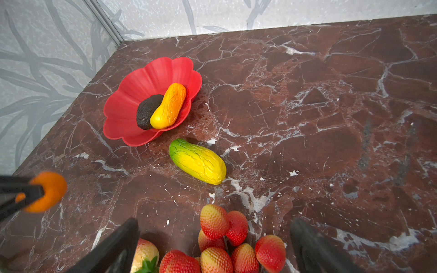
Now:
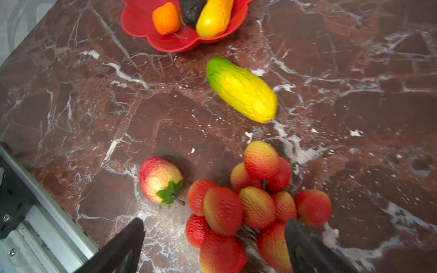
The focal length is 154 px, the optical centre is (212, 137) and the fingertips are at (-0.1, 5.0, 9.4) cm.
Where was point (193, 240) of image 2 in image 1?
out of view
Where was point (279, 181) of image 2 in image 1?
[235, 235]
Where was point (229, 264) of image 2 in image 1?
out of view
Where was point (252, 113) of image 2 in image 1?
[206, 179]
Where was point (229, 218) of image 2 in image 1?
out of view
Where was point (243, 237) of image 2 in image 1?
out of view
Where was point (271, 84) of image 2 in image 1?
[223, 148]
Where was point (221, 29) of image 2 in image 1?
[168, 124]
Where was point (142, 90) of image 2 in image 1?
[123, 177]
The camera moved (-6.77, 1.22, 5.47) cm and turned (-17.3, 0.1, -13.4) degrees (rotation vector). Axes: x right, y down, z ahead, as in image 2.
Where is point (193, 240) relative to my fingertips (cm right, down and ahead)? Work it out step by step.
Same point in image 1: out of view, so can't triangulate
Estimated depth ≈ 16.9 cm
Right of the camera ≈ -2.1 cm
Down from the camera ≈ 10.6 cm
Offset = (right, down, depth) − fingertips = (-2.1, 10.6, 16.9) − (-0.1, 5.0, 9.4) = (-2.0, 5.6, 7.5) cm
Between the fingers? no
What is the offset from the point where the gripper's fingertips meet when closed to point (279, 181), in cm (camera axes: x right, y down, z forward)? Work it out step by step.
Same point in image 1: (235, 235)
Lens distortion: small
With the camera's turn undone = (235, 235) rotated by (17.3, -0.1, 13.4) degrees = (216, 181)
Shift in x = 216 − 279 = -63 px
Pixels from centre = 216 − 212 = 4 px
Depth = (focal length × move right − pixels from centre × move ahead) ÷ shift = (154 × (-6.77) − 4 × 5.47) ÷ (-63) = (-1042.58 − 21.88) ÷ (-63) = -1064.46 ÷ (-63) = 16.9 cm
Right of the camera ≈ 7.3 cm
Down from the camera ≈ 4.5 cm
Offset = (right, down, depth) − fingertips = (7.3, 4.5, 16.9) − (-0.1, 5.0, 9.4) = (7.4, -0.5, 7.5) cm
Between the fingers? no
